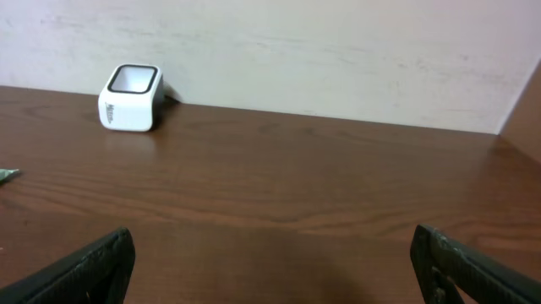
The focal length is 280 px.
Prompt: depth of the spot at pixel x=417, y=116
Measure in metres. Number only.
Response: 0.619

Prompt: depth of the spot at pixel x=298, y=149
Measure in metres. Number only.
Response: 0.485

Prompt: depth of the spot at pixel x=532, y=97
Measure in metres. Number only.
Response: 0.571

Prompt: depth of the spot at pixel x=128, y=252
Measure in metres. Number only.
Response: 0.094

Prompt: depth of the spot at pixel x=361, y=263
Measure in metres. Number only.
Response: 0.291

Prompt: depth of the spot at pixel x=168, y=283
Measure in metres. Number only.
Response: 0.250

